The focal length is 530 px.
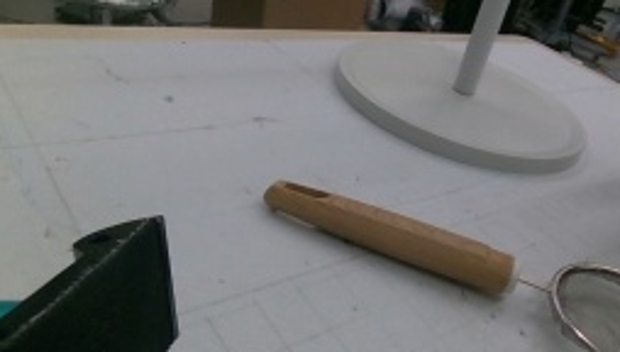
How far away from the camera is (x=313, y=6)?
1.713m

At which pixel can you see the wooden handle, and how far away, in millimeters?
(394, 238), 241 millimeters

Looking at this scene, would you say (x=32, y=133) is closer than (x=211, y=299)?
No

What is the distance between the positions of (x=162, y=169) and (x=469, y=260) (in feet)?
0.514

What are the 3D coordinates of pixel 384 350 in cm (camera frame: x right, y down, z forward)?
(2.9, 6.7, 19.9)

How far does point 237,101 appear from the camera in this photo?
14.11 inches

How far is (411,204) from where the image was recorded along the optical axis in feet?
0.957

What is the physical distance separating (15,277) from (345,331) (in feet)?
0.397

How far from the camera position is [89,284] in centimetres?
7.1

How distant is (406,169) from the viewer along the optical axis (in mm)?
325

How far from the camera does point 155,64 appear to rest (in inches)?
15.00

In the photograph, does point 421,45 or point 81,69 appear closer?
point 81,69

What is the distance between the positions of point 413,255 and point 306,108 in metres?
0.163

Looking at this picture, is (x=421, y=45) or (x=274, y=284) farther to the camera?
(x=421, y=45)

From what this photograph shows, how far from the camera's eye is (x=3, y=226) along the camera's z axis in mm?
222

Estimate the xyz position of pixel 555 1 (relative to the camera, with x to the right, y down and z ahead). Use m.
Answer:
(1.439, -1.026, 3.021)

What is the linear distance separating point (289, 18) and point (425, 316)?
1568mm

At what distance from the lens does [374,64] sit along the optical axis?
1.433 feet
